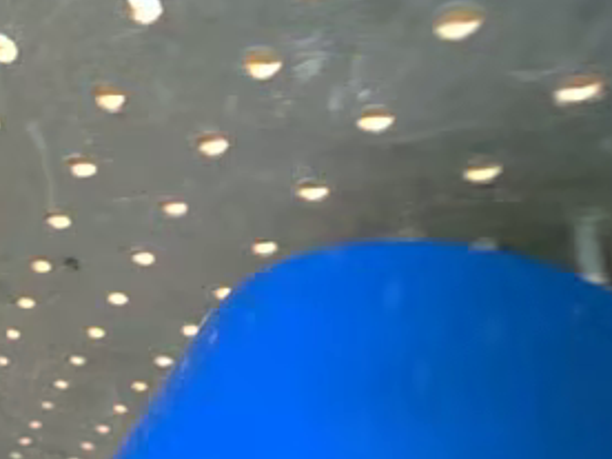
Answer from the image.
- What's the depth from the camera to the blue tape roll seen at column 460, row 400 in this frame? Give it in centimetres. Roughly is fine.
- around 8 centimetres
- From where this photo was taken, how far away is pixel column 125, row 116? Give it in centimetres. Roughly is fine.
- around 11 centimetres
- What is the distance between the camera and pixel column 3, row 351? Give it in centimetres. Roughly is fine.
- around 18 centimetres
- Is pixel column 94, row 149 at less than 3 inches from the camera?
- no
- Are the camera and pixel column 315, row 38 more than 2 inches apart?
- yes
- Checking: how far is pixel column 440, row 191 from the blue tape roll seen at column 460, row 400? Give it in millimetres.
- around 45 millimetres
